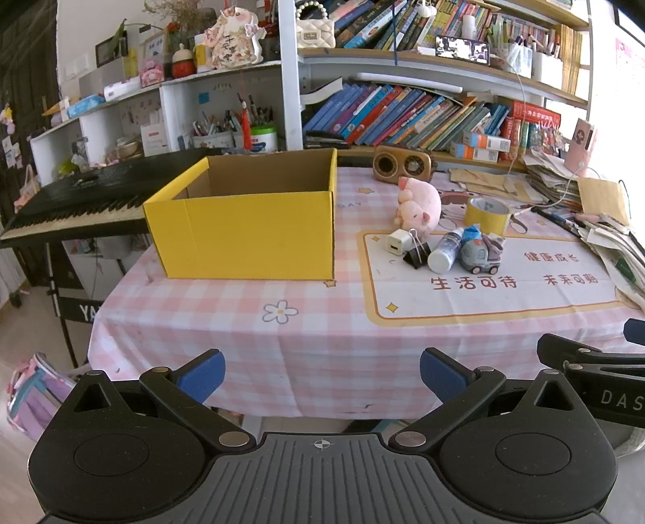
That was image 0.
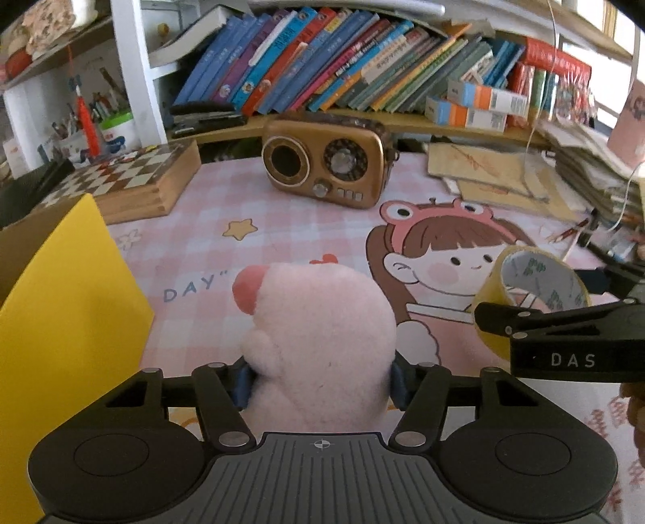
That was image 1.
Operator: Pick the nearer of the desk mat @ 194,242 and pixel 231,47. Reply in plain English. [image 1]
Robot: Between the desk mat @ 194,242 and pixel 231,47, the one that comes first in depth is the desk mat @ 194,242.
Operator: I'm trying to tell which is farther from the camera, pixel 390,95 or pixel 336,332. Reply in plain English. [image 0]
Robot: From the camera's viewpoint, the farther of pixel 390,95 and pixel 336,332 is pixel 390,95.
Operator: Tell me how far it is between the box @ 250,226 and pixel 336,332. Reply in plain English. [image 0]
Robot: In the real scene, the box @ 250,226 and pixel 336,332 are separated by 15.1 cm, point to point.
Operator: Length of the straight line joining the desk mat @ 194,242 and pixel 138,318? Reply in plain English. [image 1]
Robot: A string stretched from the desk mat @ 194,242 to pixel 138,318 would measure 11.0 cm.
